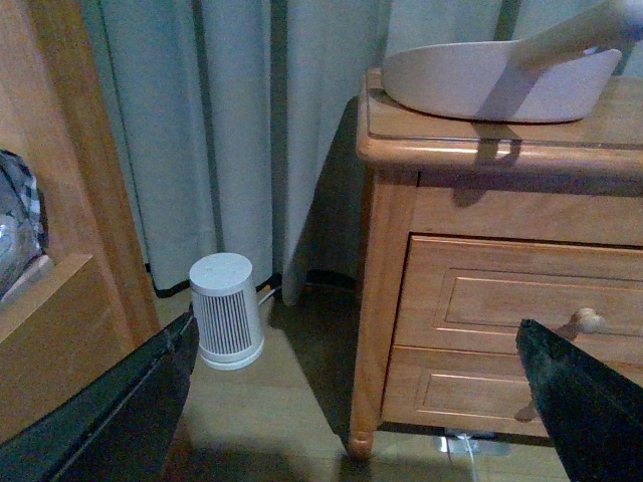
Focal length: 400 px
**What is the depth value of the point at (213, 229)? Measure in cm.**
89.0 cm

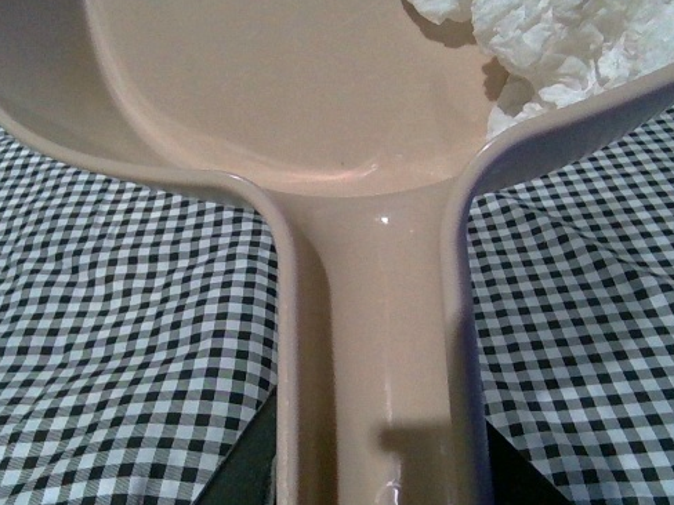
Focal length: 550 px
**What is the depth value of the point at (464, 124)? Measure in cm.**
16.1 cm

